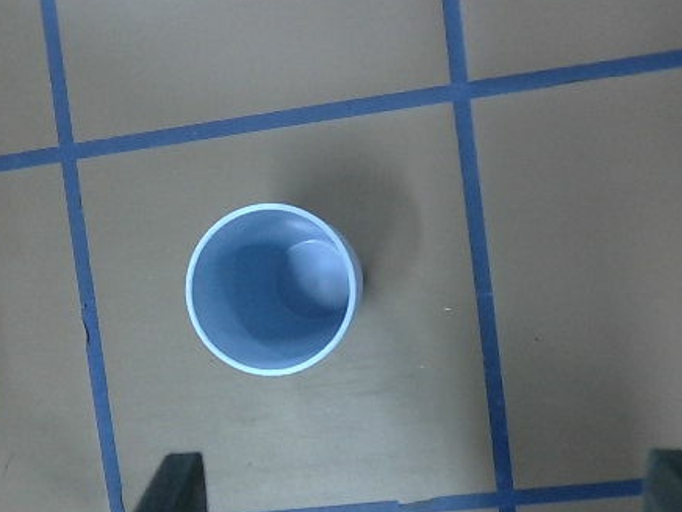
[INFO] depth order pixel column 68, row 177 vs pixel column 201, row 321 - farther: pixel column 68, row 177
